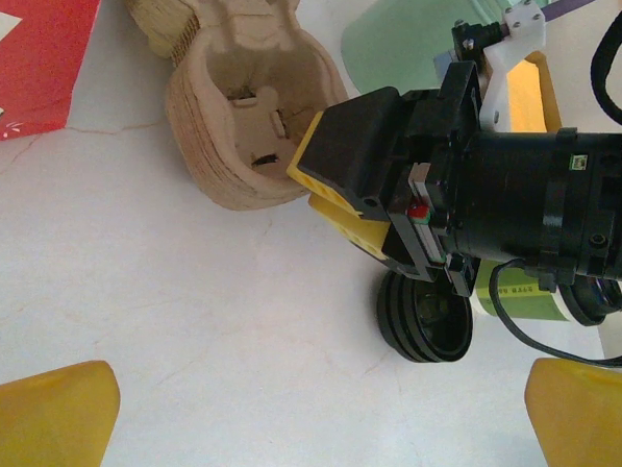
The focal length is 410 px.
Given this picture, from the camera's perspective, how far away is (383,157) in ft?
0.581

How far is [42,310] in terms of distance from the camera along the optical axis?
8.90 inches

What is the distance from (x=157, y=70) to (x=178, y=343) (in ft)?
0.631

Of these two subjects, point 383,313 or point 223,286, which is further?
point 383,313

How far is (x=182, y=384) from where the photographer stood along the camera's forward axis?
10.27 inches

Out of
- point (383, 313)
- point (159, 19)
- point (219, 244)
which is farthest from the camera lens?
point (383, 313)

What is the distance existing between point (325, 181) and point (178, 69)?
0.115 meters

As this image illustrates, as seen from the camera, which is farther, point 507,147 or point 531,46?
point 531,46

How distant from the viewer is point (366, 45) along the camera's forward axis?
1.263ft

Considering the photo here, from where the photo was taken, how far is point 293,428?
0.298 m

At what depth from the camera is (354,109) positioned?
0.191 meters

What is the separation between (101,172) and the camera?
0.258 metres

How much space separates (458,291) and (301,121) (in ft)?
0.502

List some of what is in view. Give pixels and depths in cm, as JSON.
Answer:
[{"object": "green-and-white paper cup", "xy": [517, 292], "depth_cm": 39.4}]

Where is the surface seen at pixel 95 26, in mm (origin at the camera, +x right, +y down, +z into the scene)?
(-146, -140, 274)

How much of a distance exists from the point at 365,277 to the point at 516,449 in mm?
274

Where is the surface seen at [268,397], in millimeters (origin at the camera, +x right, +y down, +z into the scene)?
(-30, 117, 292)

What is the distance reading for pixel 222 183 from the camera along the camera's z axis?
22.0 centimetres
